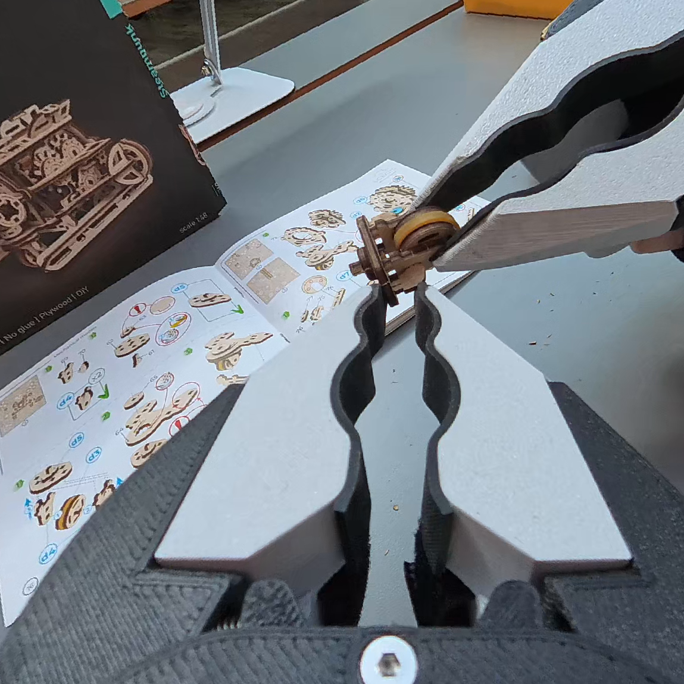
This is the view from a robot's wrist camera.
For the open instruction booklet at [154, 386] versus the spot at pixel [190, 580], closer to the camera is the spot at pixel [190, 580].
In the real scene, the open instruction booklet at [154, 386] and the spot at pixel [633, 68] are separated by 24 centimetres, point to point.
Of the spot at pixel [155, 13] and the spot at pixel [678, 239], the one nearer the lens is the spot at pixel [678, 239].
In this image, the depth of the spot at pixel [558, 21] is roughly 13 centimetres.
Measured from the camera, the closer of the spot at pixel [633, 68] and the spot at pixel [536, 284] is the spot at pixel [633, 68].
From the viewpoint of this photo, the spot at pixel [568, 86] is 13 centimetres away.
